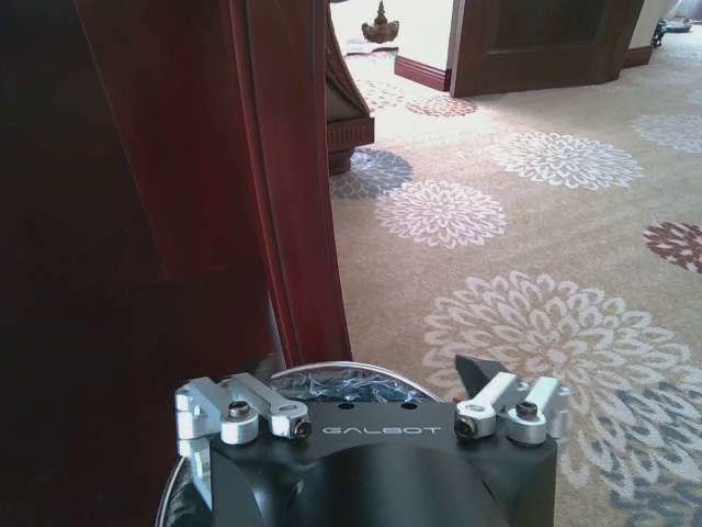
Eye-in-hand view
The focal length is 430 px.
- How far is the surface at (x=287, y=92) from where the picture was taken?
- Somewhere near 32.1 cm.
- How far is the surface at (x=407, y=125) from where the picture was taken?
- Somewhere near 156.3 cm.
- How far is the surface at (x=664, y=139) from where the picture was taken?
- Somewhere near 140.6 cm.
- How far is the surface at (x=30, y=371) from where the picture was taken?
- Somewhere near 61.0 cm.
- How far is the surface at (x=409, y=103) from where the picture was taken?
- Somewhere near 176.6 cm.
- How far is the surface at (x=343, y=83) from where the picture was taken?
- Somewhere near 108.9 cm.
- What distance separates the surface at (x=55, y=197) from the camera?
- Around 61.1 cm.
